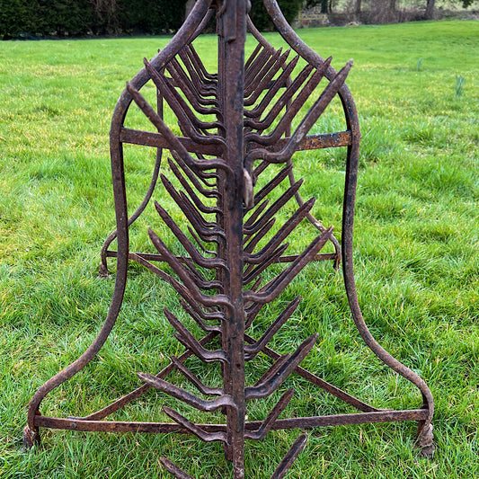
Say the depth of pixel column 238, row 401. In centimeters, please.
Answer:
Looks like 85.6 cm.
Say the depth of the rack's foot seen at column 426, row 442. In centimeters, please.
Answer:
Looks like 101.9 cm.
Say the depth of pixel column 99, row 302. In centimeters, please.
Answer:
Looks like 134.1 cm.
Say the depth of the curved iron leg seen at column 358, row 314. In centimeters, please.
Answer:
Looks like 98.4 cm.
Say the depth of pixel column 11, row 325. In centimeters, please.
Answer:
Looks like 126.1 cm.
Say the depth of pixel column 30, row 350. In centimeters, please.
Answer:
Looks like 119.9 cm.
